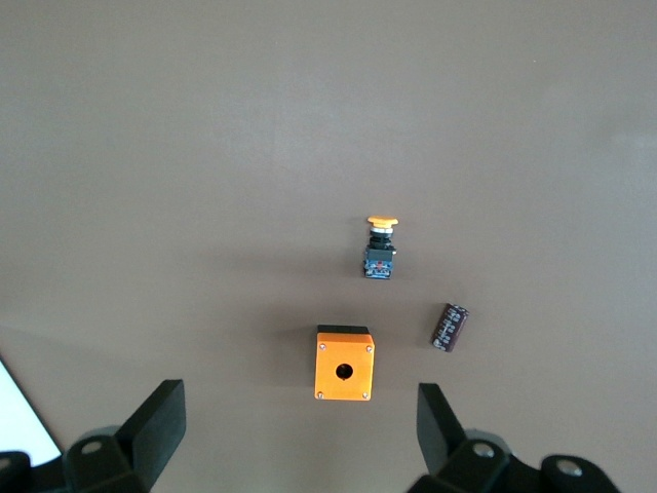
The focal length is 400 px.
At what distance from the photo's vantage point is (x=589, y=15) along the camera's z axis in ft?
1.647

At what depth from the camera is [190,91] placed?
1.644ft

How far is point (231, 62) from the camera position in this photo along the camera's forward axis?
0.497m

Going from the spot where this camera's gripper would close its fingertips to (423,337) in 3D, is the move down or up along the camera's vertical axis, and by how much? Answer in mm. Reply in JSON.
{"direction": "down", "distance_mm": 67}

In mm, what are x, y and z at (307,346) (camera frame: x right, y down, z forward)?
(-33, 139, 561)

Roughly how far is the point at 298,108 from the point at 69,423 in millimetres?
550

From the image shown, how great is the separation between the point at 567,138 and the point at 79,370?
0.743 meters

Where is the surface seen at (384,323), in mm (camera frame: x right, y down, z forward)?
(75, 105, 559)

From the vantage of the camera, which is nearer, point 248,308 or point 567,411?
point 248,308

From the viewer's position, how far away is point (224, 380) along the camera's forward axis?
56.5cm

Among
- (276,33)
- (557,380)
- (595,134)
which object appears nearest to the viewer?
(276,33)

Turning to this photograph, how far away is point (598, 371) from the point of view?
22.92 inches

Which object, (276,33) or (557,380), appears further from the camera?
(557,380)

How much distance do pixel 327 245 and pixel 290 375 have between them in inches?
7.66

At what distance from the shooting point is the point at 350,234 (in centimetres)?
53.7

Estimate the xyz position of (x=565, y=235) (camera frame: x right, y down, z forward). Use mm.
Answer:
(325, -17, 547)

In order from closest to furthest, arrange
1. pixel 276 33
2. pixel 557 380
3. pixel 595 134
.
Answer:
pixel 276 33
pixel 595 134
pixel 557 380

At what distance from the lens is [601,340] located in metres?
0.574

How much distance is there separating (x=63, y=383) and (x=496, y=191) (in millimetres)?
660

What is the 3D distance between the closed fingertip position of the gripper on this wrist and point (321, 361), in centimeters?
34.6

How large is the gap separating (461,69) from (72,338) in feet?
2.091

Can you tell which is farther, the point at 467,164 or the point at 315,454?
the point at 315,454

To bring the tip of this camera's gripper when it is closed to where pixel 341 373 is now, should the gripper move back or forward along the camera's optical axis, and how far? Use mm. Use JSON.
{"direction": "forward", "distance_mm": 348}

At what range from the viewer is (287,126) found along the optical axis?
51.2 cm

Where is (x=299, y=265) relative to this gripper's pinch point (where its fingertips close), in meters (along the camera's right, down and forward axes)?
(-0.032, -0.036, 0.378)

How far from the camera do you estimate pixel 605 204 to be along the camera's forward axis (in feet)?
1.779

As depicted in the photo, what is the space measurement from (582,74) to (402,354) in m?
0.445
